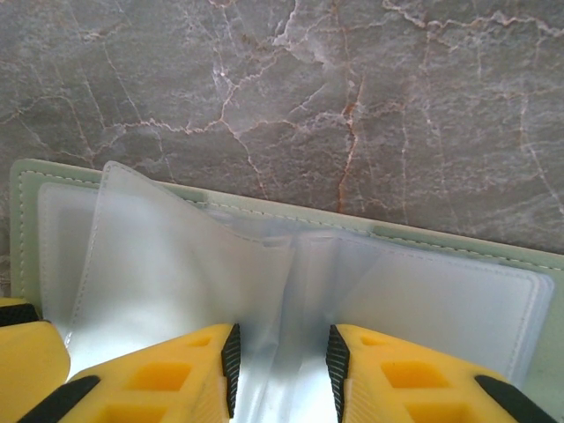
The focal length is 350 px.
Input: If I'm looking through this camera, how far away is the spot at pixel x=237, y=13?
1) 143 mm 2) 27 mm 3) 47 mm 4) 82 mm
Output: 4)
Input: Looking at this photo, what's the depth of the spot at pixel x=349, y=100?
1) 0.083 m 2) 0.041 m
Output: 1)
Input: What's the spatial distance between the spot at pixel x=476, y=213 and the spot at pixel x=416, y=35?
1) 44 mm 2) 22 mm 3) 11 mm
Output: 1)
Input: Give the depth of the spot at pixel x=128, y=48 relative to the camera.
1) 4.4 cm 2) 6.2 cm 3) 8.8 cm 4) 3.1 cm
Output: 3)
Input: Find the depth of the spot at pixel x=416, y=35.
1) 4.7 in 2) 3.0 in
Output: 2)
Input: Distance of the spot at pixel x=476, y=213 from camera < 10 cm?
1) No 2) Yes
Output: 2)
